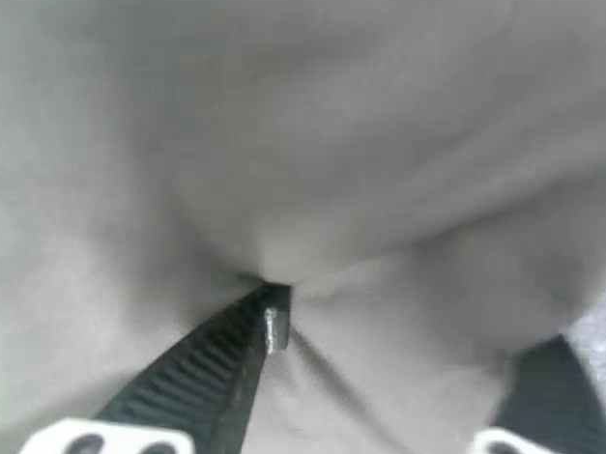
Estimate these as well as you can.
Prompt: what depth is the dark cloth at 313,149 at
Use mm. A rough figure will do. Spell it out.
Response: Ninety-seven millimetres

Prompt: Is the surface at 290,92 more than 52 millimetres from where the picture was taken? (Y/N)
Response: Y

Prompt: Estimate the distance that separates the surface at 271,329 and the dark cloth at 313,149. Use mm. A rough figure will do. Spell it out.
Response: Fifty-two millimetres

Prompt: Give the 3D distance separating the surface at 258,156 and the surface at 247,137. Use mm. A rough figure will do. Spell it out.
Response: Five millimetres

Prompt: What's the z-distance of the surface at 13,181 from the camera? Use mm. A rough figure will do. Spell it out.
Response: Ninety-six millimetres

Prompt: Give the depth of the surface at 258,156 relative to the camera. Use mm. A rough figure will do. Spell it out.
Response: Ninety-eight millimetres

